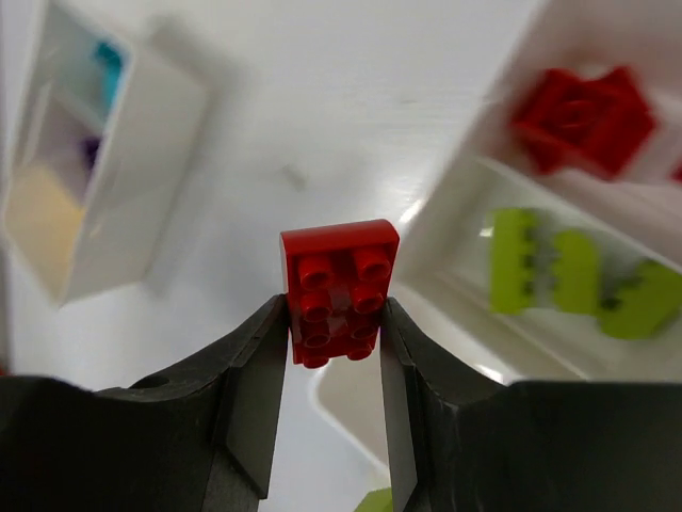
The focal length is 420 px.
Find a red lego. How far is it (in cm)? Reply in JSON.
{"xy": [337, 266], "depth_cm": 12.2}
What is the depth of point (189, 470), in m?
0.062
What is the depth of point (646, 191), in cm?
23.8
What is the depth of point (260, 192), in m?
0.382
